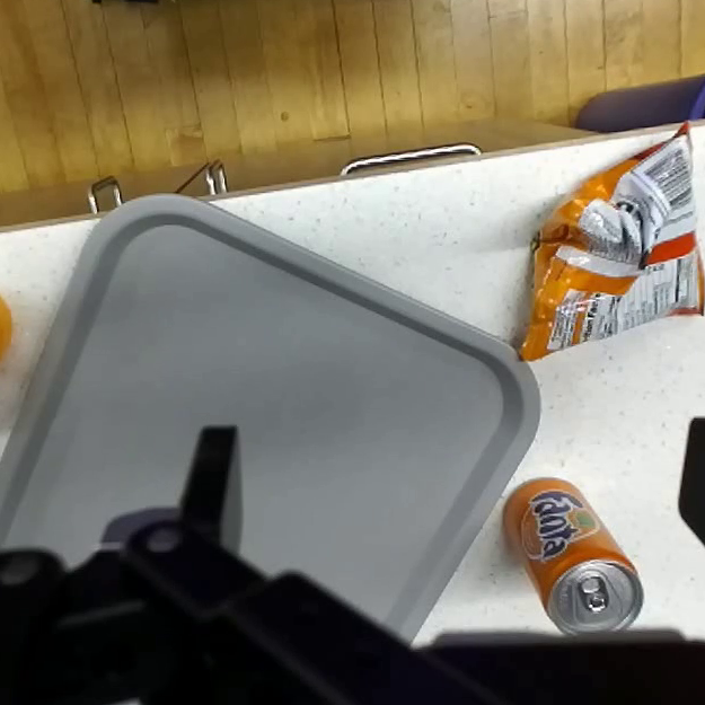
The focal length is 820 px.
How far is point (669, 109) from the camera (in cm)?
98.6
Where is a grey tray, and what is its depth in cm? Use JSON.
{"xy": [313, 385], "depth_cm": 53.1}
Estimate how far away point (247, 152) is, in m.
1.326
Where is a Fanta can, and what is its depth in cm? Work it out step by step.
Position in the image: (569, 552)
Edge pixels: (534, 583), (607, 531)
Span in the image = √((607 - 534)² + (583 - 531)²) = 90 px
Real span ≈ 5.3 cm
Depth = focal length × real span / span in the image = 820 × 5.3 / 90 = 48.3 cm
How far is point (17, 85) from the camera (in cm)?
128.8
